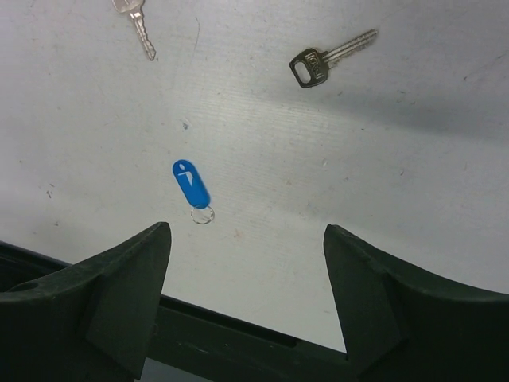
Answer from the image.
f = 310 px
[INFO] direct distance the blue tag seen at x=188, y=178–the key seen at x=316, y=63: 141 millimetres
